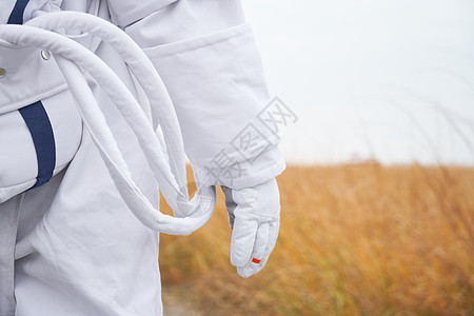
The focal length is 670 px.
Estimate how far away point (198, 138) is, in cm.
117.0
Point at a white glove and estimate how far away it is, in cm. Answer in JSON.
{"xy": [253, 224], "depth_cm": 122.8}
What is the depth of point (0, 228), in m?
1.074
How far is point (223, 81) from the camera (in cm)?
114.2
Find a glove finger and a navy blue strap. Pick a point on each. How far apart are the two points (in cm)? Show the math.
Glove finger: at (256, 252), depth ~ 126.4 cm
Navy blue strap: at (41, 140), depth ~ 104.4 cm
Offset across the image ~ 39.6 cm
Depth offset = 126.4 - 104.4 = 22.0 cm
Straight-line distance = sqrt(offset across the image**2 + depth offset**2) = sqrt(39.6**2 + 22.0**2) = 45.3 cm
